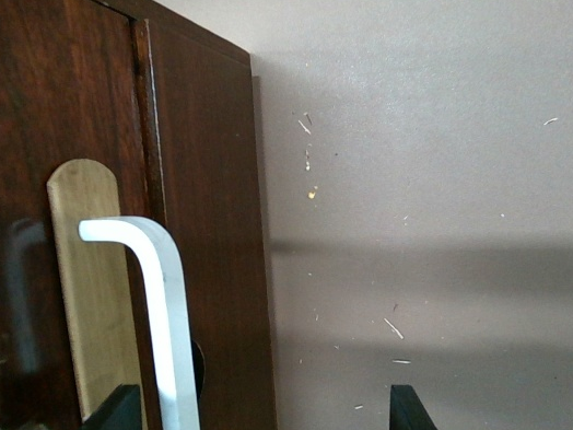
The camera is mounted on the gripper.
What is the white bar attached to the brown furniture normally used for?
Pulling it open
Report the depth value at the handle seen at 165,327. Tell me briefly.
Close to 5.5 inches.
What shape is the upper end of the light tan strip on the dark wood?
Rounded
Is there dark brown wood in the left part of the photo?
Yes, there is.
